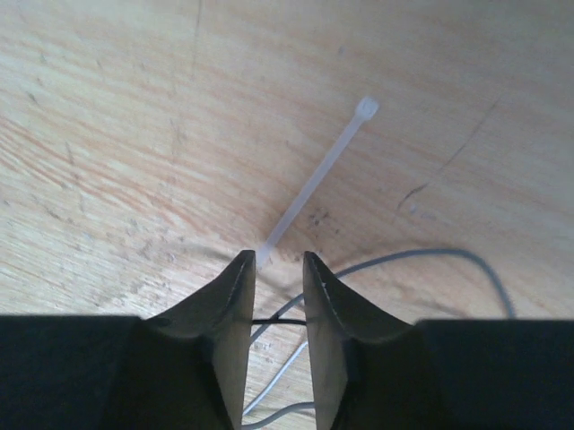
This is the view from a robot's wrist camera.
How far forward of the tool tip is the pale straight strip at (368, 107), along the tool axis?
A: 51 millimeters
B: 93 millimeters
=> A
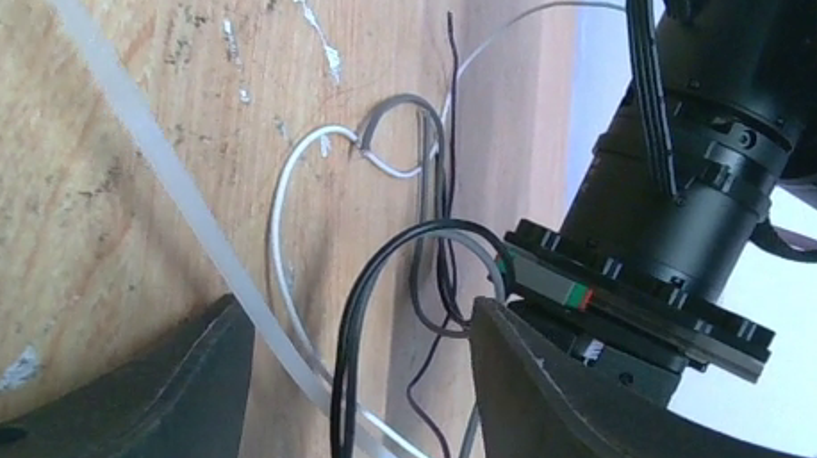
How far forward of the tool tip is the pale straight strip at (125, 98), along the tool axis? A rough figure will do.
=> 15 millimeters
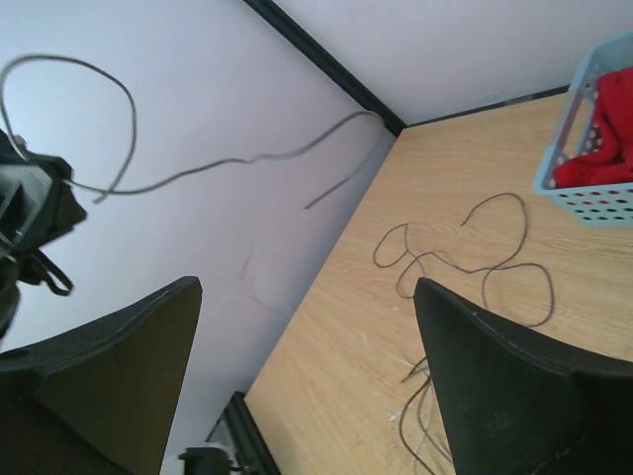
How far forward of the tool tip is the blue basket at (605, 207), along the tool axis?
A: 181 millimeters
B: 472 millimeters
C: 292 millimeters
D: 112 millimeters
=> A
